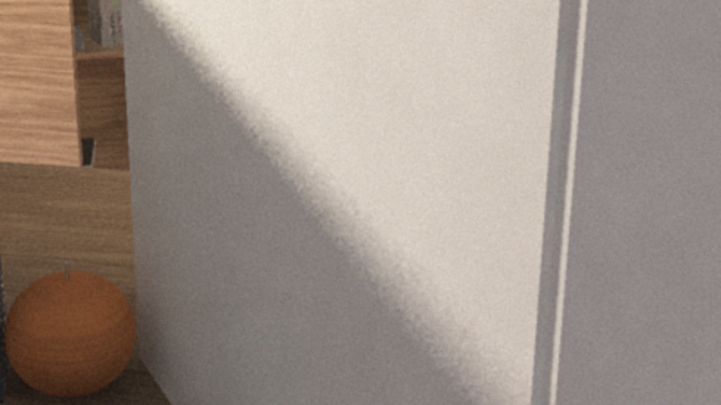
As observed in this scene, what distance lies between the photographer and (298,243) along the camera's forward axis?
0.51 m

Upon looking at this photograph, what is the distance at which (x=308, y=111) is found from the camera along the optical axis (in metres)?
0.48

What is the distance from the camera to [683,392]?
0.39m

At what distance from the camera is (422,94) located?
39.6 cm

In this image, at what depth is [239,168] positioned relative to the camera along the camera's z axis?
21.76 inches

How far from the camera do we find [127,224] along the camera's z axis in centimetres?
93.6

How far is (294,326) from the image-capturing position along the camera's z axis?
0.53 m

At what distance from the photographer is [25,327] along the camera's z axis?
0.68 m
